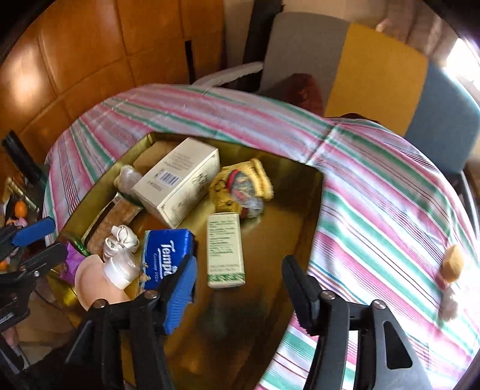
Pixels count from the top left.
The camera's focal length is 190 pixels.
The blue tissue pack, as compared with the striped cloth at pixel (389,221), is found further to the left in the image.
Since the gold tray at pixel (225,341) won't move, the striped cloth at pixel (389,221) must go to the left in the image to meet it.
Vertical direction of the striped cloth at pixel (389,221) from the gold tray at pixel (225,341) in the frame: up
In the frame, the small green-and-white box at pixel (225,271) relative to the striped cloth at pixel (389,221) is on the left.
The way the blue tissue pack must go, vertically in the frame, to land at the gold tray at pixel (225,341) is down.
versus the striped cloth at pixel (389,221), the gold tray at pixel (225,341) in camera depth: closer
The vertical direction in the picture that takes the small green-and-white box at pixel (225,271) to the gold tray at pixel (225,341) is down.
